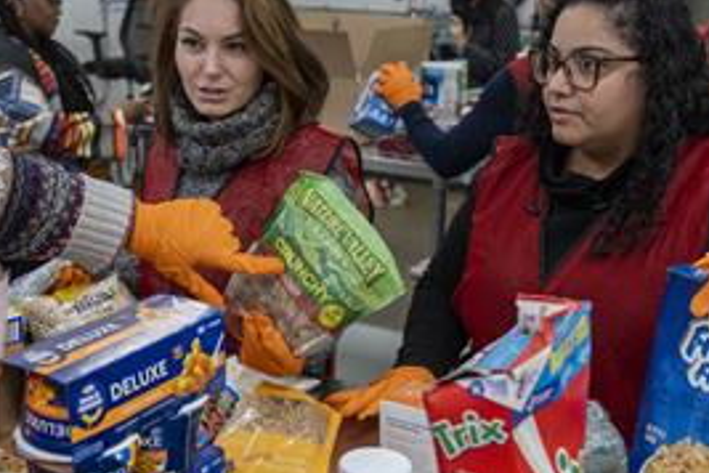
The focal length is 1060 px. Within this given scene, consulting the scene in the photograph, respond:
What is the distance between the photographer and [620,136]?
1.80 metres

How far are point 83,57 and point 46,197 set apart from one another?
615 centimetres

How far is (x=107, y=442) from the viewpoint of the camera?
92 centimetres

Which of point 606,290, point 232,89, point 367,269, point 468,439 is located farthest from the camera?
point 232,89

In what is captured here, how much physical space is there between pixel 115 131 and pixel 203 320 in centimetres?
306

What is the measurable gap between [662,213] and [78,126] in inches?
110

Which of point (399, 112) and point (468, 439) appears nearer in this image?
point (468, 439)

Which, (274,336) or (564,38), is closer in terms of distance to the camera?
(274,336)

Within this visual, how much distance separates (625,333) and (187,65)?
983mm

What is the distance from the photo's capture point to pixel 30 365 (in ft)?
2.96

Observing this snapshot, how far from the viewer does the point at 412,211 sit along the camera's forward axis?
274 inches

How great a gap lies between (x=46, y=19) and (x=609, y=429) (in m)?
3.82

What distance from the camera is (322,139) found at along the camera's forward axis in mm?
2158

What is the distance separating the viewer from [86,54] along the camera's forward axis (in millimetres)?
7299

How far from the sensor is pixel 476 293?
6.10 feet

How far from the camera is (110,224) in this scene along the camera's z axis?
5.05ft

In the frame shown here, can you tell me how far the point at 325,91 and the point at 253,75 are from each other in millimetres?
178

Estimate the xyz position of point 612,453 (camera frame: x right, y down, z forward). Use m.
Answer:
(0.33, 0.28, 1.38)

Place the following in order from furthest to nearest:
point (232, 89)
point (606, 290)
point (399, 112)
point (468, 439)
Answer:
point (399, 112), point (232, 89), point (606, 290), point (468, 439)

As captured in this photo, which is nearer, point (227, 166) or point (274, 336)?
point (274, 336)

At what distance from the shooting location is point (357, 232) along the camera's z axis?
1.47m

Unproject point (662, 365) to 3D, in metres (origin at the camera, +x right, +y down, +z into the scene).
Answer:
(0.35, 0.15, 1.21)

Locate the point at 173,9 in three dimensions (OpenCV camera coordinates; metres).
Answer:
(-0.36, -0.45, 2.13)
